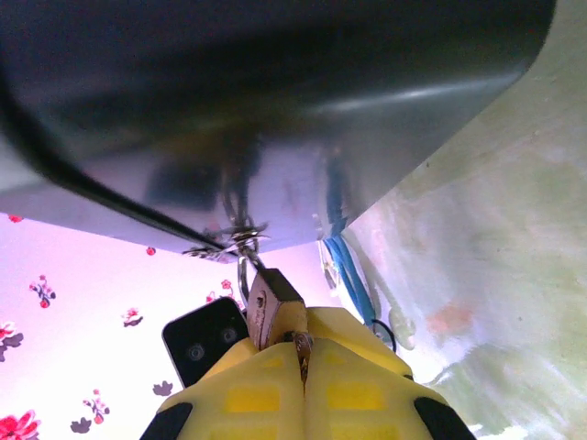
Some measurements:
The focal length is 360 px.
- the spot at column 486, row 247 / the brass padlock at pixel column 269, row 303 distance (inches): 3.6
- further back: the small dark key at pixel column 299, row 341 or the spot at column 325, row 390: small dark key at pixel column 299, row 341
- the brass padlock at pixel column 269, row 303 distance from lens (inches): 4.1
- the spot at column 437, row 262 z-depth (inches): 7.6
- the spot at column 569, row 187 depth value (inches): 3.6
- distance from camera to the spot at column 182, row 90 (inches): 1.6
